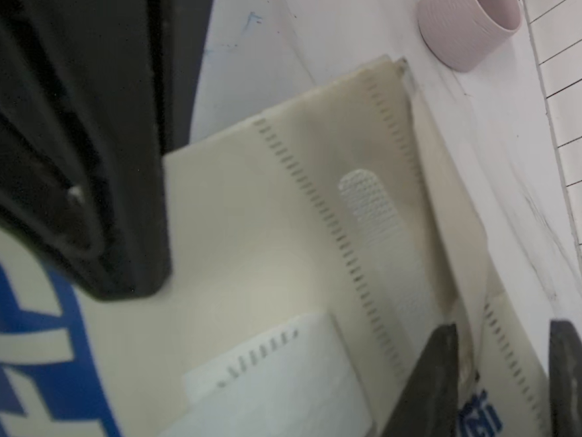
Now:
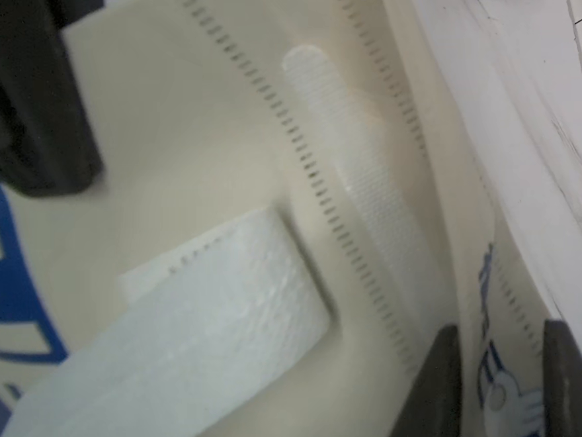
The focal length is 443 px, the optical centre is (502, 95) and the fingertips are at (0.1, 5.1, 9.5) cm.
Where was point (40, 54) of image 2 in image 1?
[146, 178]
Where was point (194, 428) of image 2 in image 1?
out of view
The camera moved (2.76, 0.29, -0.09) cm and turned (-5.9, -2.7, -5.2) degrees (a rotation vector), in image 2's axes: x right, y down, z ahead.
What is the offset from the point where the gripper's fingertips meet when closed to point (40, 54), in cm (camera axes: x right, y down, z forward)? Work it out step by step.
Same point in image 1: (146, 178)
Lens distortion: small
Without the rotation = (146, 178) rotated by (5.9, 2.7, 5.2) degrees = (179, 99)
Disparity in x = 179 − 40 = 139 px
Pixels from centre = 179 − 502 = -323 px
Depth = (focal length × move right − pixels from centre × move ahead) / disparity = (443 × 2.76 − (-323) × (-0.09)) / 139 = (1222.68 − 29.07) / 139 = 1193.61 / 139 = 8.6 cm
Right of the camera = (x − centre x) × depth / focal length = (40 − 502) × 8.6 / 443 = -9.0 cm
Down from the camera = (y − centre y) × depth / focal length = (54 − 95) × 8.6 / 443 = -0.8 cm
From the fingertips = (right, down, depth) − fingertips = (-9.0, -0.8, 8.6) − (0.1, 5.1, 9.5) = (-9.1, -5.9, -0.9) cm
Would closing now pinch that exact spot? no
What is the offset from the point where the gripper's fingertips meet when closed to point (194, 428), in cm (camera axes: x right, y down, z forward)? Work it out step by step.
Same point in image 1: out of view, so can't triangulate
Depth ≈ 9.8 cm
Right of the camera ≈ -6.8 cm
Down from the camera ≈ 6.9 cm
From the fingertips = (right, down, depth) − fingertips = (-6.8, 6.9, 9.8) − (0.1, 5.1, 9.5) = (-6.9, 1.8, 0.3) cm
Would closing now pinch that exact spot? no
